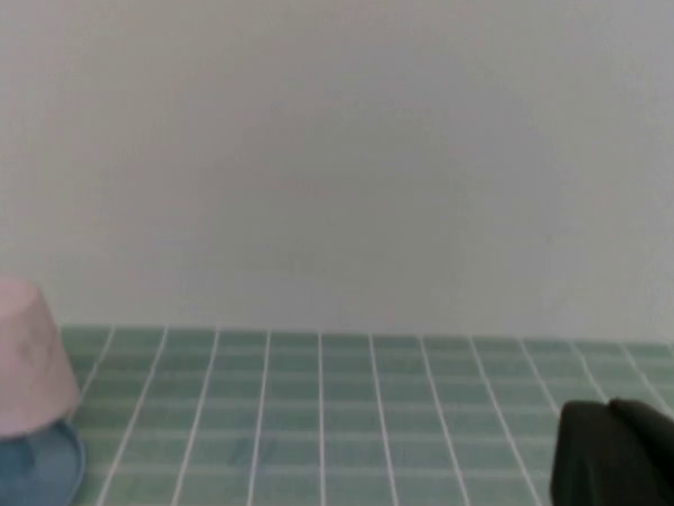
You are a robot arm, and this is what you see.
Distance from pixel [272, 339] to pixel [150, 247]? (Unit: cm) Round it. 14 centimetres
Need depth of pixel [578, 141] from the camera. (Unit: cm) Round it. Roughly 55 centimetres.
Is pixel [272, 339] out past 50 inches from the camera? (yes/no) No
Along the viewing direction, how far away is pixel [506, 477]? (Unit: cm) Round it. Looks like 48 centimetres.
